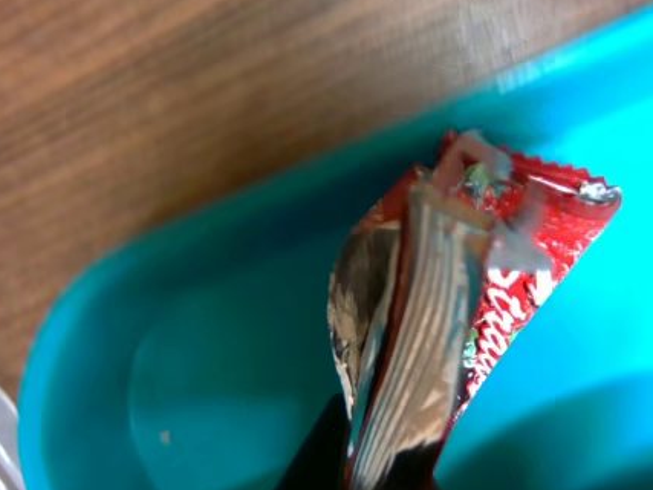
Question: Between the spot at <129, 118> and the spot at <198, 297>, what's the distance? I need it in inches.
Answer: About 1.6 in, straight-line.

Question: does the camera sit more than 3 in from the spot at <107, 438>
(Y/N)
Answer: Y

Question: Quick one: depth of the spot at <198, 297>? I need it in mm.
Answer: The spot at <198, 297> sits about 109 mm away.

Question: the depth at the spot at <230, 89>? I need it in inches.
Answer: About 4.0 in from the camera.

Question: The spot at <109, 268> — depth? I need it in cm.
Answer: It's roughly 9.7 cm from the lens.

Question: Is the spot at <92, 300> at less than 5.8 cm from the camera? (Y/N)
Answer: N

